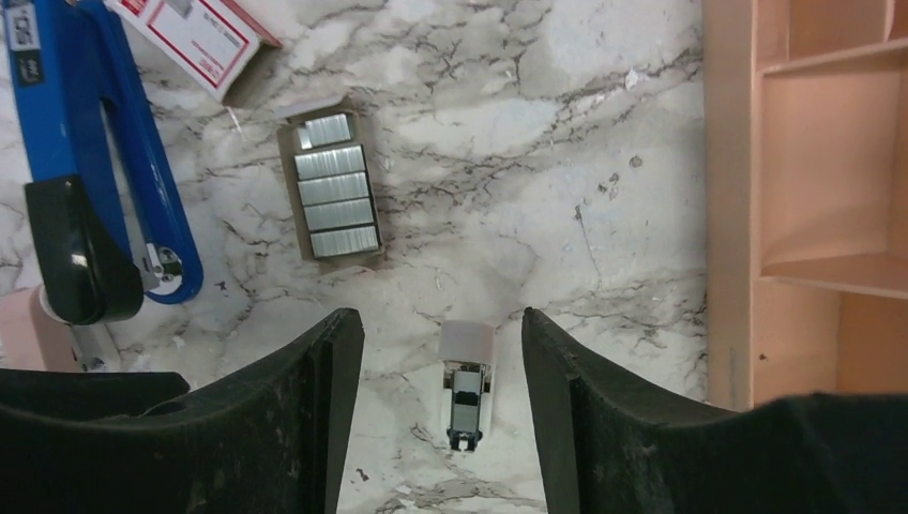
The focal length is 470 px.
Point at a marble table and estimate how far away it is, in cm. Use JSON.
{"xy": [600, 129], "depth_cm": 21.6}
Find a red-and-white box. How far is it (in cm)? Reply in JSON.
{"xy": [197, 36], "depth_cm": 20.7}
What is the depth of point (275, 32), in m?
0.219
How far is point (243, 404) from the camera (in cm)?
7.4
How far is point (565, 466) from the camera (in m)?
0.088
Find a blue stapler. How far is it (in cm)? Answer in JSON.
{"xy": [55, 119], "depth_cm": 19.3}
